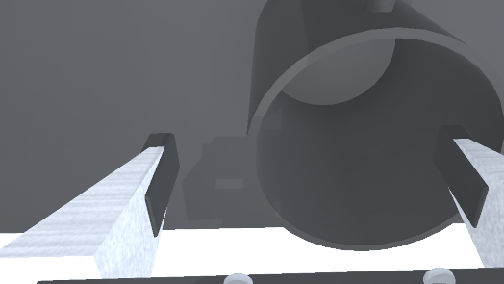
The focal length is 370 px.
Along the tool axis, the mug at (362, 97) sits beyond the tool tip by 10 cm.
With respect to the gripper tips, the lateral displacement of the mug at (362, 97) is 4 cm to the right.
